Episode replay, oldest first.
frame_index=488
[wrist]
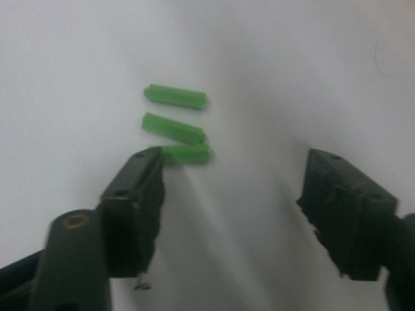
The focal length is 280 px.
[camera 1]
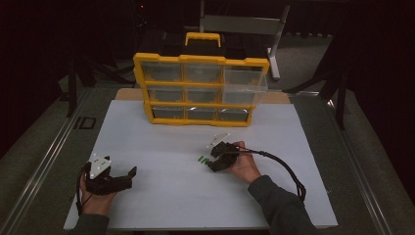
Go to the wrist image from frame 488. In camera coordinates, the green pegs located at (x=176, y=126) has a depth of 112 mm.
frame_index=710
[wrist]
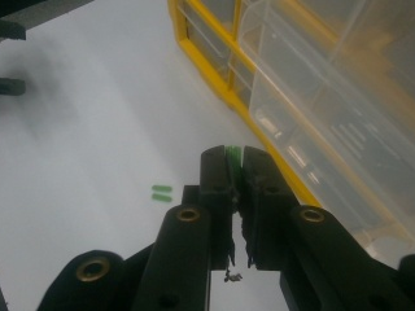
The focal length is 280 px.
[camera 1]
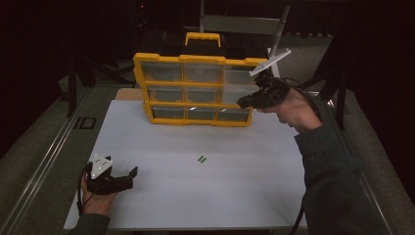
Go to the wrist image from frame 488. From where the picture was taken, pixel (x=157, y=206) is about 83 mm away.
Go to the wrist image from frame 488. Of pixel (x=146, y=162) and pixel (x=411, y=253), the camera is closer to pixel (x=411, y=253).
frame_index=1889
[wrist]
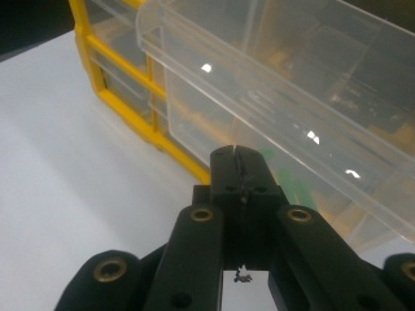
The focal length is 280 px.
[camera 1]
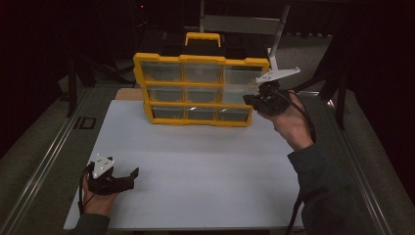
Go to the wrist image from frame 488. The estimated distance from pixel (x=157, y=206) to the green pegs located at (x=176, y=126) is 40 mm.
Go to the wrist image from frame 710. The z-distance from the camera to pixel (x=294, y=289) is 68 mm.
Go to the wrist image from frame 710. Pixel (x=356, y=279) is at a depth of 52 mm.
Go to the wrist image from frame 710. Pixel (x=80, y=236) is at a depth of 356 mm.
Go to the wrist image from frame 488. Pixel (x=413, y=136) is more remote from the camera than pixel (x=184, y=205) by 21 mm.
